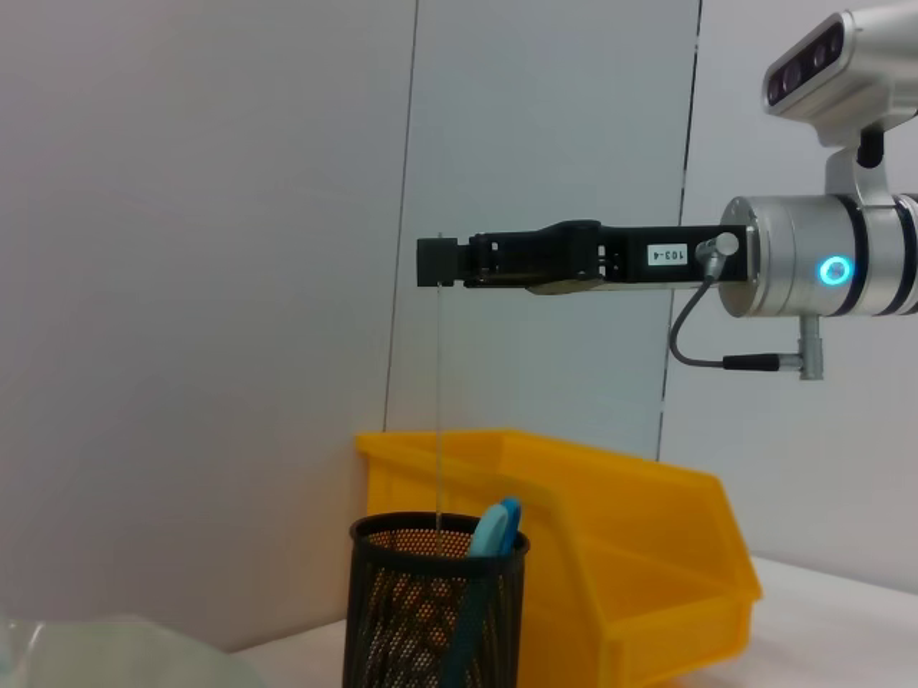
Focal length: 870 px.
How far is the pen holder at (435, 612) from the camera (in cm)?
38.4
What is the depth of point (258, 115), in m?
0.493
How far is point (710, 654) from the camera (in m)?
0.475
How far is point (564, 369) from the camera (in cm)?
75.7
